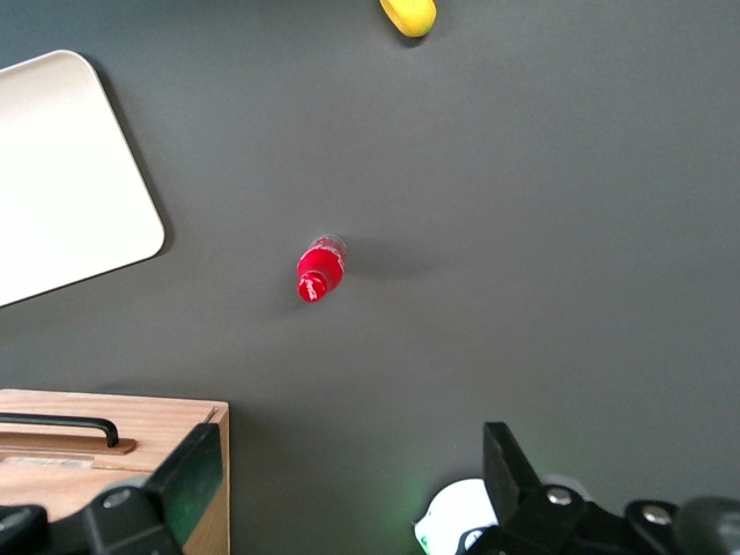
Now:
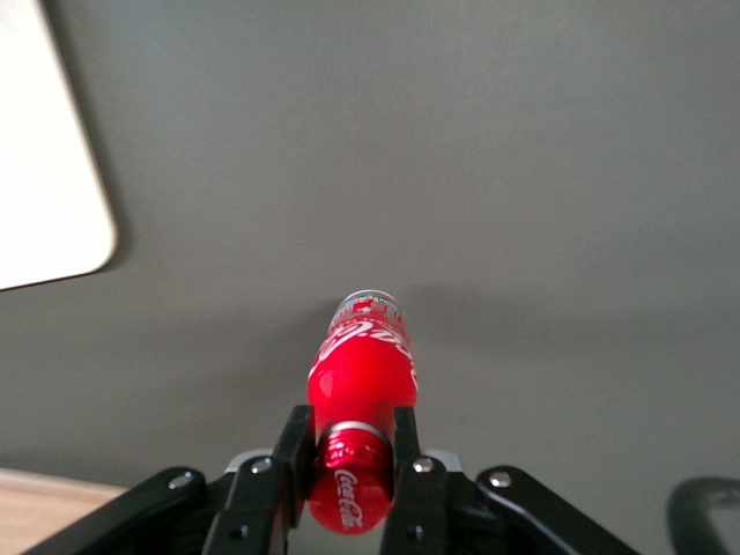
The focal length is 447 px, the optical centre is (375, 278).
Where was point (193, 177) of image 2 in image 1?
[204, 190]
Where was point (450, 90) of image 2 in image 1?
[351, 118]
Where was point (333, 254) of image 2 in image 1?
[295, 227]
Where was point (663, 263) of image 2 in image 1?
[502, 207]
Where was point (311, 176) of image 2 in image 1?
[274, 181]
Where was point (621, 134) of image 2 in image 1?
[460, 131]
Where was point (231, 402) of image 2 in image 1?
[244, 330]
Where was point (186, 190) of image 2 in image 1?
[200, 198]
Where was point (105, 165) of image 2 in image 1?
[150, 190]
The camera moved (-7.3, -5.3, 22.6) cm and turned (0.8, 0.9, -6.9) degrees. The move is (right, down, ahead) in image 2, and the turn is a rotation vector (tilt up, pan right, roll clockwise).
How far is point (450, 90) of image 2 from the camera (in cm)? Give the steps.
Same point in image 1: (351, 118)
Lens distortion: small
Without the rotation = (351, 118) rotated by (-0.8, -0.9, 6.9) degrees = (363, 123)
Shift in x = 363 - 450 = -87 px
Pixels from centre = 363 - 375 = -12 px
Depth = (focal length * move right - pixels from centre * move ahead) / shift = (447 * (-7.3) - (-12) * 22.6) / (-87) = (-3263.1 - (-271.2)) / (-87) = -2991.9 / (-87) = 34.4 cm
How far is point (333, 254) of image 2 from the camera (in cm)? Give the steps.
Same point in image 1: (295, 227)
Lens distortion: small
Without the rotation = (295, 227) rotated by (-0.8, -0.9, 6.9) degrees = (294, 223)
Shift in x = 294 - 333 = -39 px
Pixels from centre = 294 - 375 = -81 px
Depth = (focal length * move right - pixels from centre * move ahead) / shift = (447 * (-7.3) - (-81) * 22.6) / (-39) = (-3263.1 - (-1830.6)) / (-39) = -1432.5 / (-39) = 36.7 cm
